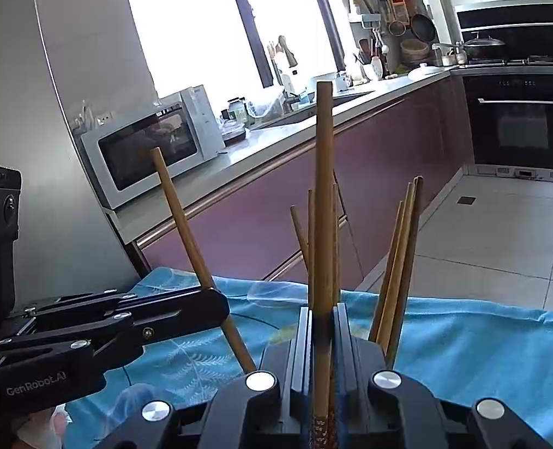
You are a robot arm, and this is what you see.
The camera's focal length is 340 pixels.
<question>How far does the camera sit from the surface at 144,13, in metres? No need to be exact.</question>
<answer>1.26 m</answer>
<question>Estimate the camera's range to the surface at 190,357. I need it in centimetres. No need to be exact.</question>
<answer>39 cm</answer>
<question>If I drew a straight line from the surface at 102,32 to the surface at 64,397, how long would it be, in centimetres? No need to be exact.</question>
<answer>146 cm</answer>
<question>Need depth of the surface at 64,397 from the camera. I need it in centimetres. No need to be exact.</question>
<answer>9 cm</answer>
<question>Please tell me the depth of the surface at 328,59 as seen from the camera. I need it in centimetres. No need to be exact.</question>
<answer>215 cm</answer>
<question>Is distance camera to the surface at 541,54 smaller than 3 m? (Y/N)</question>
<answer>Y</answer>
